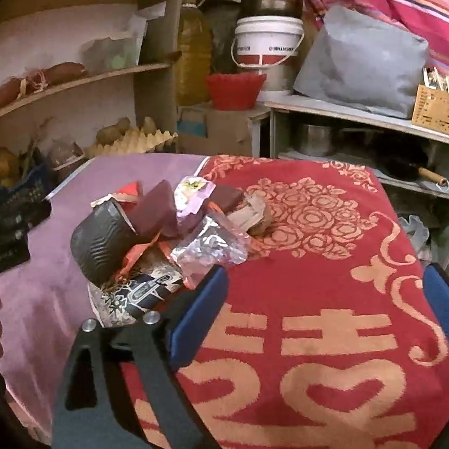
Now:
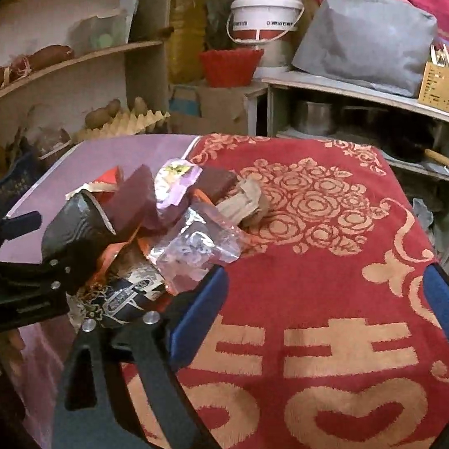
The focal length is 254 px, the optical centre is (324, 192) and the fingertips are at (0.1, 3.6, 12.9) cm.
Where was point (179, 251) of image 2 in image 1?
[195, 253]
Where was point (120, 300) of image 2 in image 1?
[144, 290]
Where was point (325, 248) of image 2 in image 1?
[320, 253]
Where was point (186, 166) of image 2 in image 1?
[201, 182]
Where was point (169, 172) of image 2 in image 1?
[187, 187]
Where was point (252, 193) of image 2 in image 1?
[258, 206]
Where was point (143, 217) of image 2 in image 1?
[164, 224]
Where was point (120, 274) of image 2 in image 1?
[142, 271]
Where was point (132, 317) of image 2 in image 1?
[153, 305]
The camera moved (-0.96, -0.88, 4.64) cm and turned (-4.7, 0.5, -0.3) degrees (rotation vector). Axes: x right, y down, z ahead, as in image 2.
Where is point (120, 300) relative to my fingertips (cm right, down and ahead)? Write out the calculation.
In image 1: (144, 290)
Lens distortion: too large to triangulate
Depth ≈ 13.8 cm
Right of the camera ≈ -16.1 cm
Down from the camera ≈ 8.5 cm
Offset = (right, down, depth) − fingertips = (-16.1, 8.5, 13.8) − (0.1, 3.6, 12.9) = (-16.2, 4.9, 0.9) cm
If I closed now, would that point be between the fingertips? no
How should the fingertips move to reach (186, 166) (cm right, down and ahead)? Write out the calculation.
In image 1: (201, 182)
Lens distortion: too large to triangulate
Depth ≈ 22.5 cm
Right of the camera ≈ -13.7 cm
Down from the camera ≈ -2.6 cm
Offset = (right, down, depth) − fingertips = (-13.7, -2.6, 22.5) − (0.1, 3.6, 12.9) = (-13.8, -6.2, 9.6) cm
If I closed now, would that point be between the fingertips? no
